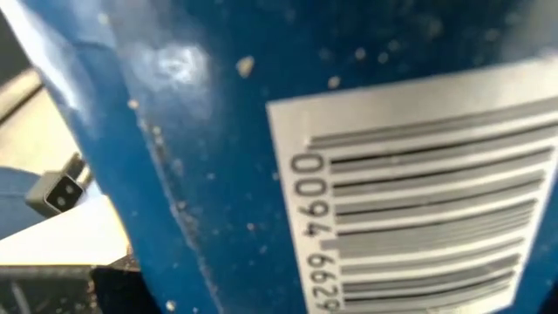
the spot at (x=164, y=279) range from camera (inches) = 1.9
